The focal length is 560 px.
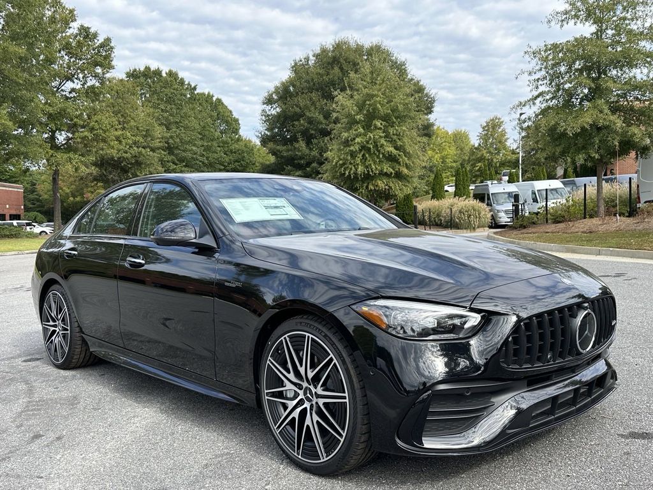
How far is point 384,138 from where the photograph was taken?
31.2m

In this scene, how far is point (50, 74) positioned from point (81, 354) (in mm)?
31753

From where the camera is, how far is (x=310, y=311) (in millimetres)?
2711

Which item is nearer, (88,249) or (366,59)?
(88,249)

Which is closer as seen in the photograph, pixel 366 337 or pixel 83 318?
pixel 366 337

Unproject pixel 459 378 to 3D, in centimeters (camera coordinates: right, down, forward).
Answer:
(57, 57, 236)

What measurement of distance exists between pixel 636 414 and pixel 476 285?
5.39 feet

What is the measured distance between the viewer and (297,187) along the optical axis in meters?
4.16

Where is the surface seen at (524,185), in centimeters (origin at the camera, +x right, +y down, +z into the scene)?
(1083, -326, 3041)

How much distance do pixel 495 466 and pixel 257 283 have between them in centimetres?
151

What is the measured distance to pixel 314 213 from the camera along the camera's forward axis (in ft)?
12.7

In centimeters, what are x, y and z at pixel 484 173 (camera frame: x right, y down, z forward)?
(1947, -885, 6856)

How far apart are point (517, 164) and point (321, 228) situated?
7243 cm

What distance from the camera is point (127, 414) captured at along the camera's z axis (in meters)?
3.72

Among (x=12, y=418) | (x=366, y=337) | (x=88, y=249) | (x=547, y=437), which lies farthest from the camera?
(x=88, y=249)

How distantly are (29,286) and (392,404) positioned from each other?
1021 cm

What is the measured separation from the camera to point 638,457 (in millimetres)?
2779

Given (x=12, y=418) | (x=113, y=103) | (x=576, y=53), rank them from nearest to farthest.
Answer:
(x=12, y=418) < (x=576, y=53) < (x=113, y=103)

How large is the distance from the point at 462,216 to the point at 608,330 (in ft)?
84.3

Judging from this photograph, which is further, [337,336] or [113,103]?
[113,103]

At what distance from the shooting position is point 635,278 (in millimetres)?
9008

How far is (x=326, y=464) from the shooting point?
268cm

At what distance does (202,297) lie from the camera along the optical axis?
10.7 ft
